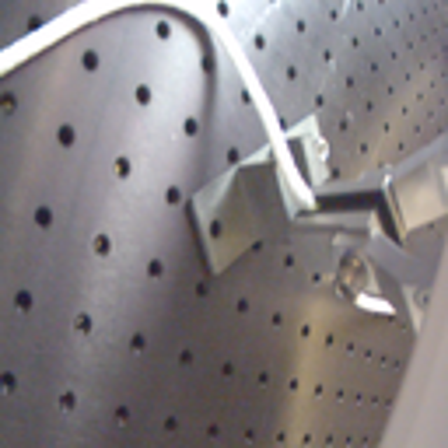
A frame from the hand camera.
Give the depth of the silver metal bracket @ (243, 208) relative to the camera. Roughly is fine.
178 millimeters.
